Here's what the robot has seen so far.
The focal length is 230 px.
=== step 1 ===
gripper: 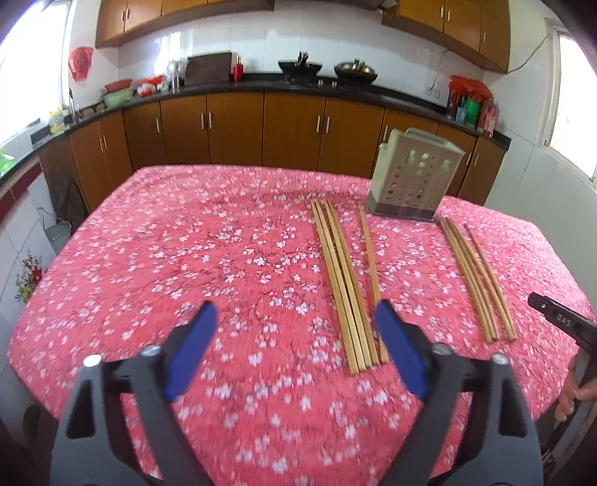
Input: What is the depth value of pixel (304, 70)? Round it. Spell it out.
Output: forty-eight inches
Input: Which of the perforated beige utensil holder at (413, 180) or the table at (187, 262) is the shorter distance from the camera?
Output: the table
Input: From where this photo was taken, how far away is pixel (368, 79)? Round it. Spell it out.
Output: forty-nine inches
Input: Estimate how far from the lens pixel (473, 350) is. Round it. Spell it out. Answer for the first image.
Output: seven inches
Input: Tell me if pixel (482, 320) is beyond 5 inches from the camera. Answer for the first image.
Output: yes
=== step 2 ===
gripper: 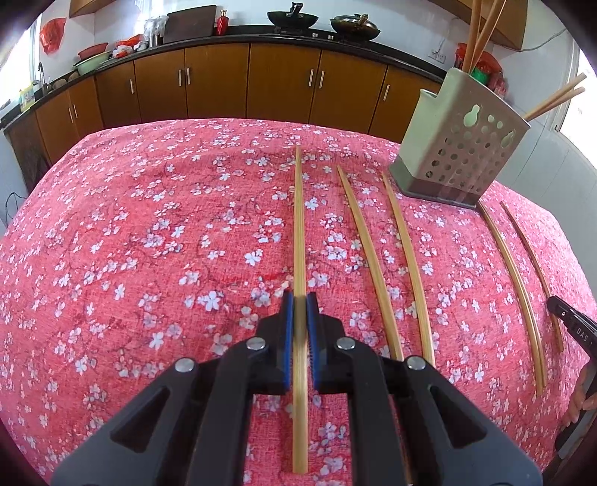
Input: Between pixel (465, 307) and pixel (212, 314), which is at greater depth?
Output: pixel (465, 307)
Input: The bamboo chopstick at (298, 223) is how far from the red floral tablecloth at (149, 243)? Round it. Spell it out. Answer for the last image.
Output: four inches
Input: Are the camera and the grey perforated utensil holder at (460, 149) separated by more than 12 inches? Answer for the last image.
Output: no
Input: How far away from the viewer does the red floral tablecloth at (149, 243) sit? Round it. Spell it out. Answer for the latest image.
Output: five inches
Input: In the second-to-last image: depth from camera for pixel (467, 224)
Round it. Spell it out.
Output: fifteen inches
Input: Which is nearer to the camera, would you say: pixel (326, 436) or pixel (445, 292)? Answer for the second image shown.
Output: pixel (326, 436)
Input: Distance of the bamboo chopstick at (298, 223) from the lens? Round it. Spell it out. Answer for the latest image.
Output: six inches
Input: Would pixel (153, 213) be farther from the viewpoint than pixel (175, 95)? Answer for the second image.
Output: no
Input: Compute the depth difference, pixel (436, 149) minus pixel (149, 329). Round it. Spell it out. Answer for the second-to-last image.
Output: four inches
